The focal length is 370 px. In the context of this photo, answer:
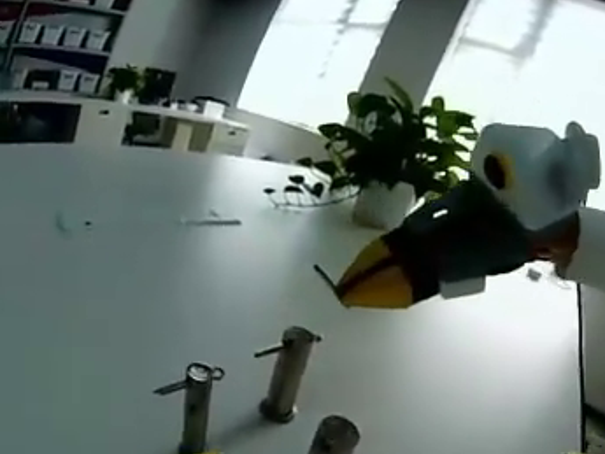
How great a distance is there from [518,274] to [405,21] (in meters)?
2.59

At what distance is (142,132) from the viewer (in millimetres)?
3956

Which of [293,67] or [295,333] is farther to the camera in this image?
[293,67]

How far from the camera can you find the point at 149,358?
0.25 metres

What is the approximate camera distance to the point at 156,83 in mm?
3419

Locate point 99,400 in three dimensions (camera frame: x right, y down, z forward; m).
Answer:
(-0.137, 0.099, 0.194)

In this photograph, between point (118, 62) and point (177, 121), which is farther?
point (118, 62)

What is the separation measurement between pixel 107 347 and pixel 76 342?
0.090 feet

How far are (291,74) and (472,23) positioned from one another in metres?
1.92

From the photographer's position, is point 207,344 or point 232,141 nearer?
point 207,344

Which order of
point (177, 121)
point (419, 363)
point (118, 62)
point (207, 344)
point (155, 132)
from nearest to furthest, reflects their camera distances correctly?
point (207, 344) < point (419, 363) < point (177, 121) < point (155, 132) < point (118, 62)

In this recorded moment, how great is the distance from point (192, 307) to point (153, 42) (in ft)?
18.33

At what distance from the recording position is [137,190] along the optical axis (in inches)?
24.51

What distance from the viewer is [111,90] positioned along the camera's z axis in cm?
290.3

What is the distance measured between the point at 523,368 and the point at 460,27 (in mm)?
2844

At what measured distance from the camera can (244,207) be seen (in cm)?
70.7

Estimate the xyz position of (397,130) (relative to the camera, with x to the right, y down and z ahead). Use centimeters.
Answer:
(21.6, -23.7, 85.5)

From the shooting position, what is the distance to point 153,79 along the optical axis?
3.39 m

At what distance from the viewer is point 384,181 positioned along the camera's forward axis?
805 mm

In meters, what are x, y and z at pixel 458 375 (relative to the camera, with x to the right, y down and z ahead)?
(0.162, 0.155, 0.341)

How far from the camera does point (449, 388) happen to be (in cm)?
31.5

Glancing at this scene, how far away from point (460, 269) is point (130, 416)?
234 millimetres

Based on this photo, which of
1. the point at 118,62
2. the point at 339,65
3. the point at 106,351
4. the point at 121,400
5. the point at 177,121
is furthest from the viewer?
the point at 118,62
